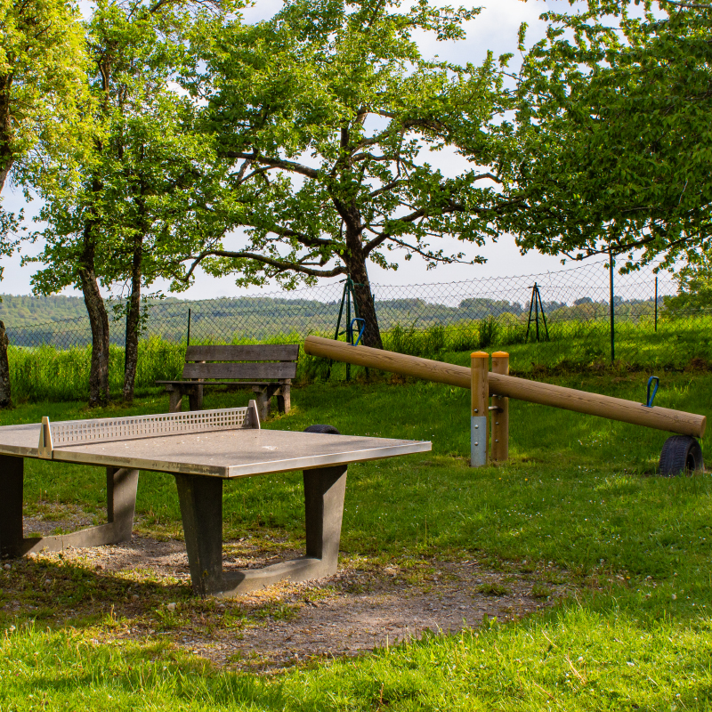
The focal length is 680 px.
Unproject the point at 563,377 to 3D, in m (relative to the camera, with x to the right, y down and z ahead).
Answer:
(3.66, 0.38, 12.06)

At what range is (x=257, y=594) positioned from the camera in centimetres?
402

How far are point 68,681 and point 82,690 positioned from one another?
141mm

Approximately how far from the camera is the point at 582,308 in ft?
49.4

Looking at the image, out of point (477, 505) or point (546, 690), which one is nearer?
point (546, 690)

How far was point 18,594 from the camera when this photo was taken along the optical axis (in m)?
4.07

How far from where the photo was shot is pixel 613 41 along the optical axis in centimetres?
1196

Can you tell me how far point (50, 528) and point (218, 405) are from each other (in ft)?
22.2

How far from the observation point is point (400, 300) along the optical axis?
15.2 meters

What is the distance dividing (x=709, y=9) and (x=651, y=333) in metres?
6.23

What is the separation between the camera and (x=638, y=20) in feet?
39.2

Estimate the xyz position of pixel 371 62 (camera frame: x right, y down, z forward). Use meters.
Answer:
(0.33, -6.29, 14.70)

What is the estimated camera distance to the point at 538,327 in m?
15.3

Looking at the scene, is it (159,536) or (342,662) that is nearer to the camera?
(342,662)

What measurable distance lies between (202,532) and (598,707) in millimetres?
2165

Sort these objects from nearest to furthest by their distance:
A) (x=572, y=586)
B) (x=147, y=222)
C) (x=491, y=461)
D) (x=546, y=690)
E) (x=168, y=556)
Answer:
1. (x=546, y=690)
2. (x=572, y=586)
3. (x=168, y=556)
4. (x=491, y=461)
5. (x=147, y=222)

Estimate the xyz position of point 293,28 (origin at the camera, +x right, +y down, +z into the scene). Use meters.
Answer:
(-1.41, -7.38, 15.42)

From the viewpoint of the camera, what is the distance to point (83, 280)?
47.1 feet

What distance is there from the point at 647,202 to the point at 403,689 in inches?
374

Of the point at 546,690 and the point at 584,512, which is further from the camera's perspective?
the point at 584,512

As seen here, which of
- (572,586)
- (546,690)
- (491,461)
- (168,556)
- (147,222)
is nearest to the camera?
(546,690)

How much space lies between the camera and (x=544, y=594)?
382 centimetres

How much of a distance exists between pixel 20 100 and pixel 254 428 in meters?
11.6
